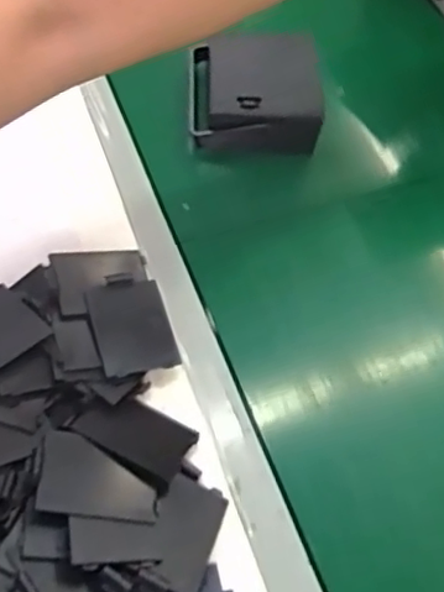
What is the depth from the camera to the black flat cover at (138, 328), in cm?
43.8
